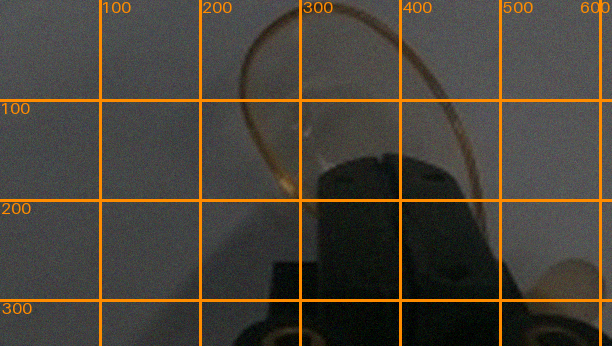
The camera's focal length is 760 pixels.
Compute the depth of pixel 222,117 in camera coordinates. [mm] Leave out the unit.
122

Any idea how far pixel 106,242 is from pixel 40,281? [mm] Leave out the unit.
11

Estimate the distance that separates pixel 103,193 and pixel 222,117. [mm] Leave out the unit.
22

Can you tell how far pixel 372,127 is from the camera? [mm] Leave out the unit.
115

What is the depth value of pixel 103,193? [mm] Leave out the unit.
115

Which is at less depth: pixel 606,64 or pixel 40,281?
pixel 40,281

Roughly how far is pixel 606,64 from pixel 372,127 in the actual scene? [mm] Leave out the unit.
48

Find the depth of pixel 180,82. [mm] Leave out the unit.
124

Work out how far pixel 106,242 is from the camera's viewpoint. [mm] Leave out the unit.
112

